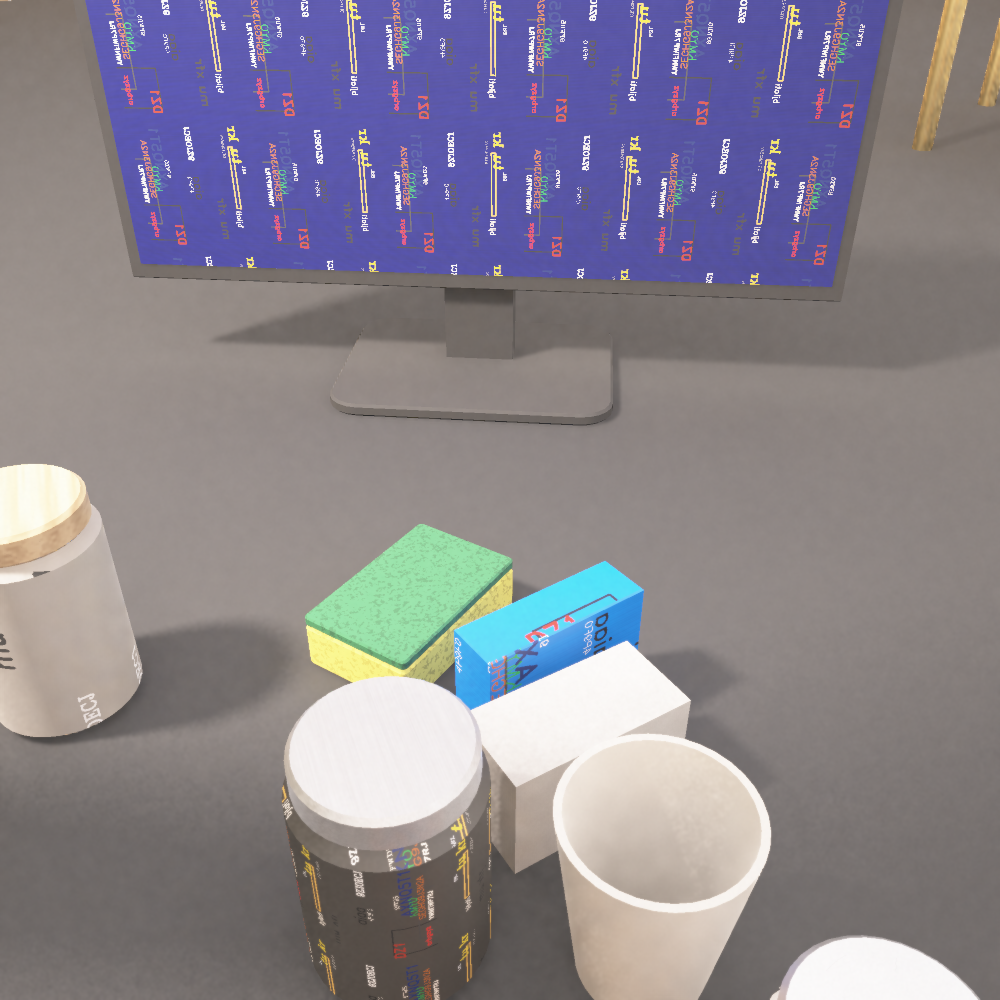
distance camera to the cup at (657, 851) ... 14.9 inches
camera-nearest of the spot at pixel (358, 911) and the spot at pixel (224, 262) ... The spot at pixel (358, 911)
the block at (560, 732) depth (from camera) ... 15.7 inches
